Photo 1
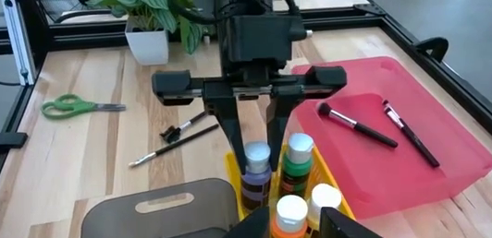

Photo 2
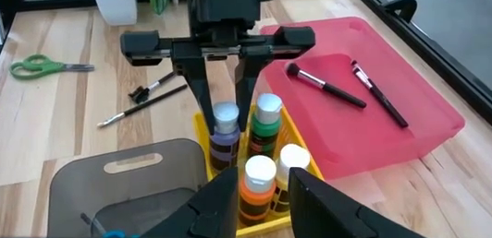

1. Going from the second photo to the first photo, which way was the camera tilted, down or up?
Up
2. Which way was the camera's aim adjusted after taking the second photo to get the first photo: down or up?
Up
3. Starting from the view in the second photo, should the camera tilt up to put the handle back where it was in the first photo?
Yes
